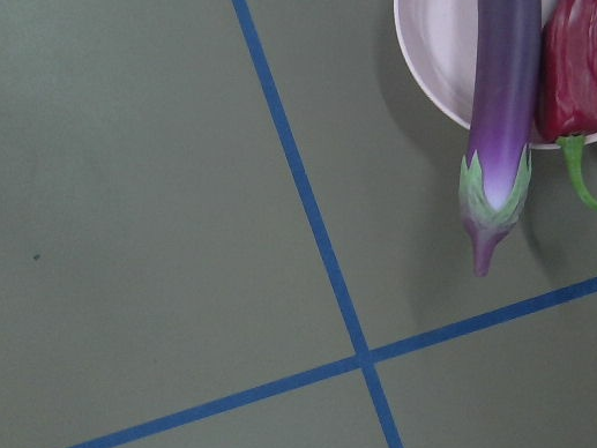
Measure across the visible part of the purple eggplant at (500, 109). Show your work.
Actual size ≈ 3.6 cm
Edges: (472, 108), (533, 112)
Size in the image = √((533 - 472)² + (112 - 108)²) = 61 px
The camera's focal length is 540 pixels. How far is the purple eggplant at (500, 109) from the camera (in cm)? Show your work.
Depth = focal length · actual size / size in the image = 540 · 3.6 / 61 = 31.9 cm
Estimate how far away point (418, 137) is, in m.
0.385
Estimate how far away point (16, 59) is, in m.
0.421
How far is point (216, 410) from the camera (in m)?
0.402
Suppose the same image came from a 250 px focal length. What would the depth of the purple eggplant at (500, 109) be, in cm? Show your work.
Depth = focal length · actual size / size in the image = 250 · 3.6 / 61 = 14.8 cm
